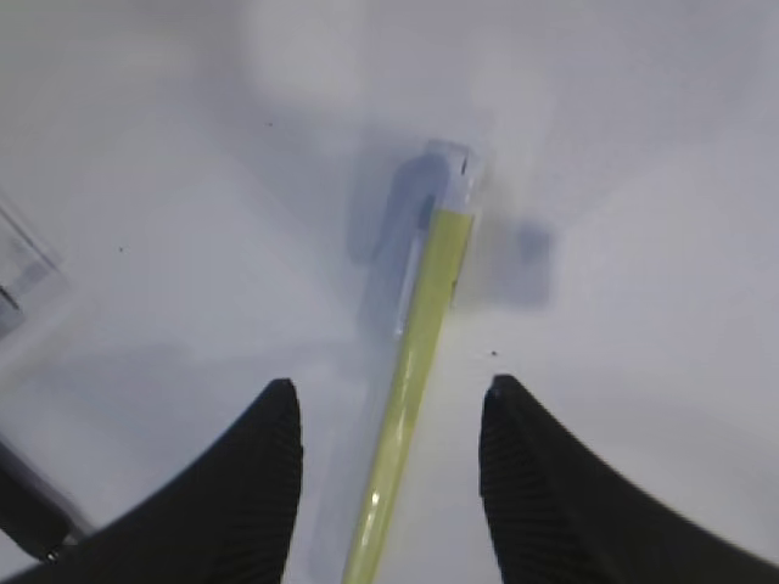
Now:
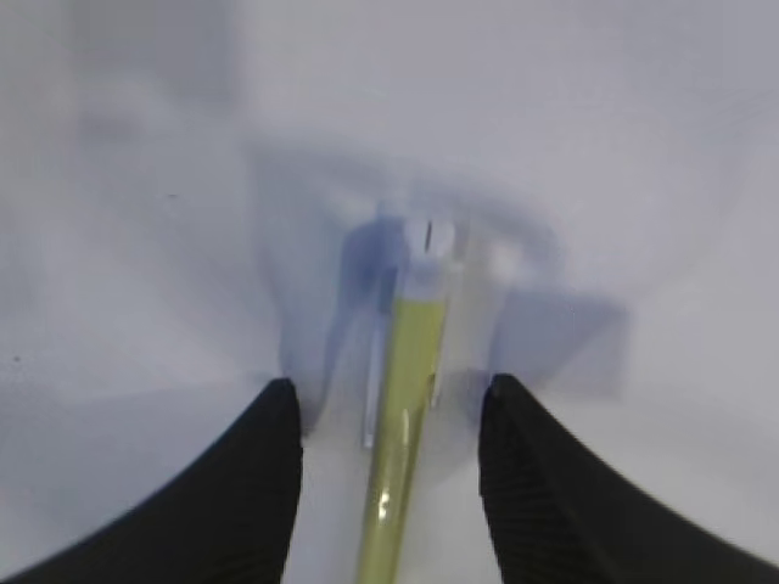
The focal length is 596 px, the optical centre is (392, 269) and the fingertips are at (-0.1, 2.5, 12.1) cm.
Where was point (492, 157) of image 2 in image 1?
[518, 106]
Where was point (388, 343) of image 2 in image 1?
[424, 248]
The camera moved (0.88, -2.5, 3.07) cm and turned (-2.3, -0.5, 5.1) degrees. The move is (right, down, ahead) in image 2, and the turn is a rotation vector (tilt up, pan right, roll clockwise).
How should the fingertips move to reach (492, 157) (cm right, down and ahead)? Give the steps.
Same point in image 1: (518, 106)
Lens distortion: small
Without the rotation = (518, 106) rotated by (2.3, 0.5, -5.1) degrees = (509, 69)
Parallax in y = 69 - 157 = -88 px
Pixels from centre = 69 - 269 = -200 px
Depth = (focal length · move down - pixels from centre · move ahead) / parallax = (596 · (-2.5) - (-200) · 3.07) / (-88) = (-1490 - (-614)) / (-88) = -876 / (-88) = 10.0 cm
Right of the camera = (x - centre x) · depth / focal length = (492 - 392) · 10.0 / 596 = 1.7 cm
Down from the camera = (y - centre y) · depth / focal length = (157 - 269) · 10.0 / 596 = -1.9 cm
Offset = (right, down, depth) - fingertips = (1.7, -1.9, 10.0) - (-0.1, 2.5, 12.1) = (1.8, -4.4, -2.1) cm
If I closed now, would that point be between the fingertips? no
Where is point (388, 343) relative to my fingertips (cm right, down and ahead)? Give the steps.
Same point in image 1: (424, 248)
Lens distortion: small
Without the rotation = (424, 248) rotated by (2.3, 0.5, -5.1) degrees = (426, 221)
Parallax in y = 221 - 343 = -122 px
Pixels from centre = 221 - 269 = -48 px
Depth = (focal length · move down - pixels from centre · move ahead) / parallax = (596 · (-2.5) - (-48) · 3.07) / (-122) = (-1490 - (-147.36)) / (-122) = -1342.64 / (-122) = 11.0 cm
Right of the camera = (x - centre x) · depth / focal length = (388 - 392) · 11.0 / 596 = -0.1 cm
Down from the camera = (y - centre y) · depth / focal length = (343 - 269) · 11.0 / 596 = 1.4 cm
Offset = (right, down, depth) - fingertips = (-0.1, 1.4, 11.0) - (-0.1, 2.5, 12.1) = (0.0, -1.1, -1.1) cm
If I closed now, would that point be between the fingertips? maybe
